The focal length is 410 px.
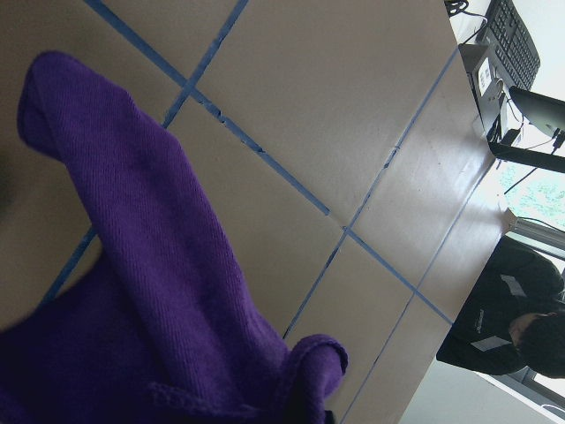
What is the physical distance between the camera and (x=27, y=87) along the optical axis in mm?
267

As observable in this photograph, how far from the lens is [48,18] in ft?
1.065

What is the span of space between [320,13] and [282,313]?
0.445 m

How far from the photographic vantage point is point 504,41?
1068mm

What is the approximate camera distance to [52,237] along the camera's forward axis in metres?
0.385

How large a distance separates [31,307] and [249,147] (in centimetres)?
28.8

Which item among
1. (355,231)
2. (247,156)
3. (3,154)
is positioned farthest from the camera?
(355,231)

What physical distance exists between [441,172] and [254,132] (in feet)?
1.770

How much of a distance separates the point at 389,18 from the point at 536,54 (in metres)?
0.912

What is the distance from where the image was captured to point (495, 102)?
3.455 ft

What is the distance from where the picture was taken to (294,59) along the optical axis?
50.8 cm

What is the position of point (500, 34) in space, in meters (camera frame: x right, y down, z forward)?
(0.556, -0.458, 1.044)

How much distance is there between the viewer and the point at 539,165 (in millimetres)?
1067

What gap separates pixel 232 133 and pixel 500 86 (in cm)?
88.1

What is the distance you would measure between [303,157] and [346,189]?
0.420 ft

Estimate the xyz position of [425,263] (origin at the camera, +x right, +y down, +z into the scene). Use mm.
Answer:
(350, 121, 1006)

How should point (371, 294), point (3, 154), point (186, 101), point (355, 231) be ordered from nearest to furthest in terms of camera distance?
point (3, 154)
point (186, 101)
point (355, 231)
point (371, 294)

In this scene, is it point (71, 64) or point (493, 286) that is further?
point (493, 286)

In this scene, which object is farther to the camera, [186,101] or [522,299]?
[522,299]

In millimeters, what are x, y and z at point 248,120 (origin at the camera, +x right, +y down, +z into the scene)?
(-41, -113, 493)

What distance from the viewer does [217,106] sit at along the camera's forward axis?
45.7 centimetres

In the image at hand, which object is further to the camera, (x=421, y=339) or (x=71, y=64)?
(x=421, y=339)

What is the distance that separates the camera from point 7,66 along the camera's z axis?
31.8cm
